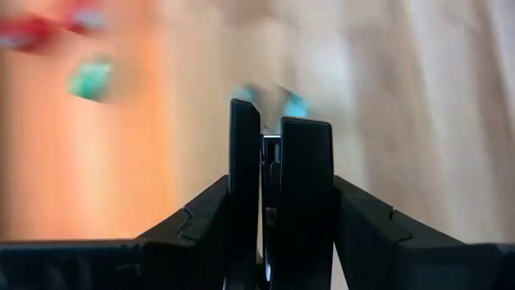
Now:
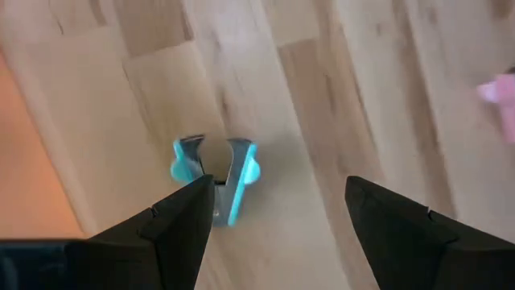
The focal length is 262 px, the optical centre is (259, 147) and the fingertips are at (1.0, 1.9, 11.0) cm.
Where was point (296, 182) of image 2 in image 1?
[340, 144]
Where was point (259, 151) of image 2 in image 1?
[310, 113]
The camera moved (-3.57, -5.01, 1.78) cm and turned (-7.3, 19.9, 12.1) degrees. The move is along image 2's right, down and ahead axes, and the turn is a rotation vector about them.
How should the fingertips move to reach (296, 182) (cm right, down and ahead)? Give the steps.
Same point in image 1: (340, 144)
Lens distortion: small
Corrected for the turn = (340, 144) rotated by (7.3, -19.9, -12.1) degrees = (242, 104)
Disparity in y = 104 - 182 = -78 px
Pixels from centre = 104 - 147 = -43 px
Depth = (focal length * move down - pixels from centre * move ahead) / disparity = (262 * (-5.01) - (-43) * 1.78) / (-78) = (-1312.62 - (-76.54)) / (-78) = -1236.08 / (-78) = 15.8 cm
Right of the camera = (x - centre x) * depth / focal length = (296 - 259) * 15.8 / 262 = 2.2 cm
Down from the camera = (y - centre y) * depth / focal length = (182 - 147) * 15.8 / 262 = 2.1 cm
From the fingertips = (right, down, depth) - fingertips = (2.2, 2.1, 15.8) - (1.0, 1.9, 11.0) = (1.2, 0.2, 4.8) cm
Would the fingertips close on that exact spot? no
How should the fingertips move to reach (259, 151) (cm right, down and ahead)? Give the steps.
Same point in image 1: (310, 113)
Lens distortion: small
Corrected for the turn = (310, 113) rotated by (7.3, -19.9, -12.1) degrees = (207, 78)
Disparity in y = 78 - 151 = -73 px
Pixels from centre = 78 - 147 = -69 px
Depth = (focal length * move down - pixels from centre * move ahead) / disparity = (262 * (-5.01) - (-69) * 1.78) / (-73) = (-1312.62 - (-122.82)) / (-73) = -1189.8 / (-73) = 16.3 cm
Right of the camera = (x - centre x) * depth / focal length = (259 - 259) * 16.3 / 262 = 0.0 cm
Down from the camera = (y - centre y) * depth / focal length = (151 - 147) * 16.3 / 262 = 0.2 cm
From the fingertips = (right, down, depth) - fingertips = (0.0, 0.2, 16.3) - (1.0, 1.9, 11.0) = (-1.0, -1.7, 5.3) cm
Would the fingertips close on that exact spot? no
